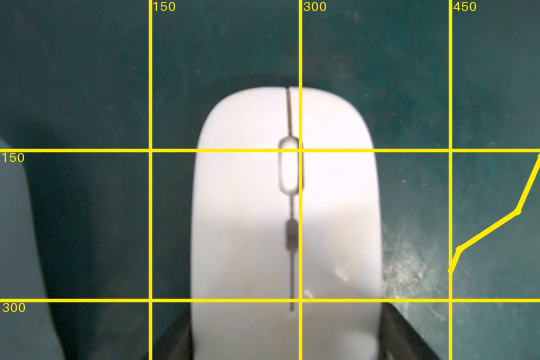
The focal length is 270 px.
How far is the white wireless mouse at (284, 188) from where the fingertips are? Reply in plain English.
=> 49 mm in a straight line.
